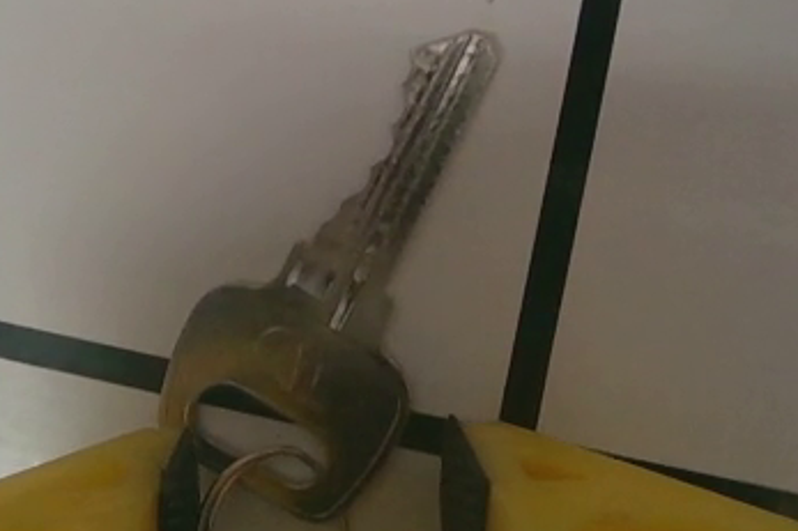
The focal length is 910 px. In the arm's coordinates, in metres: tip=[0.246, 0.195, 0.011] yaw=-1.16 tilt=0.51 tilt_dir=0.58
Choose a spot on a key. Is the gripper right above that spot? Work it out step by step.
Key: at (359, 270)
Where the gripper would land: (321, 470)
Gap right in the image ≈ 0.004 m
Gap up in the image ≈ 0.020 m
Image right, in the arm's axes = (cos(yaw), sin(yaw)) = (cos(-1.16), sin(-1.16)) = (0.399, -0.917)
Image up, in the arm's axes = (-sin(yaw), cos(yaw)) = (0.917, 0.399)
Move = gap right × image right + gap up × image up = 0.004 × (0.399, -0.917) + 0.020 × (0.917, 0.399) = (0.020, 0.004) m
New position = tip + move = (0.246, 0.195) + (0.020, 0.004) = (0.266, 0.199) m
Length of the move = √(0.020² + 0.004²) = 0.02040 m
Lined up (within 0.02 m)? 0.02040 ≥ 0.02, so no
